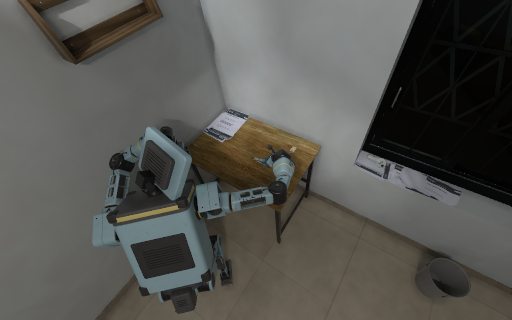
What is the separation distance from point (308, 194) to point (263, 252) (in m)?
0.688

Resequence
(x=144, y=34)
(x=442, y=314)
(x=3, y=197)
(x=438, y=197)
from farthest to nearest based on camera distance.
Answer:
(x=442, y=314)
(x=438, y=197)
(x=144, y=34)
(x=3, y=197)

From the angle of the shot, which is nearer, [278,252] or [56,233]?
[56,233]

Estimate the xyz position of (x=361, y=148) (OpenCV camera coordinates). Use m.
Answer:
(0.756, -0.082, 1.675)

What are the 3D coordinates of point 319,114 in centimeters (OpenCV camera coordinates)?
(41.3, -29.6, 152.0)

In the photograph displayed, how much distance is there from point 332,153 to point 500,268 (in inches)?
52.72

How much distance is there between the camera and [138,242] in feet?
3.409

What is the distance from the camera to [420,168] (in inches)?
61.97

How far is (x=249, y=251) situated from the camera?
2037 millimetres

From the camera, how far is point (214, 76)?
1.792 metres

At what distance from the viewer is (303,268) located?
6.278 feet

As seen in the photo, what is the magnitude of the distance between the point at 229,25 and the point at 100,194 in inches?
50.31

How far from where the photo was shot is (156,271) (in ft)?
3.584

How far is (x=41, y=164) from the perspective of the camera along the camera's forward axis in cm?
107.4

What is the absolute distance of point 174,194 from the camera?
100.5 cm

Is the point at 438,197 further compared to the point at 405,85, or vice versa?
the point at 438,197

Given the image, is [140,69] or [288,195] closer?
[140,69]

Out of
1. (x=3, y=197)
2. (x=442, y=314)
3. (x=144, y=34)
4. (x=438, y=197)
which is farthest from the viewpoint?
(x=442, y=314)

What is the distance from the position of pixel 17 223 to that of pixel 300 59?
64.03 inches

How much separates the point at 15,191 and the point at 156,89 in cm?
82.5

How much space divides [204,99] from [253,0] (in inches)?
30.90

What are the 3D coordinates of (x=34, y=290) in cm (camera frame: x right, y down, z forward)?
(-121.8, 71.8, 128.5)

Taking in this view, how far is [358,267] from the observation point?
188.0 cm
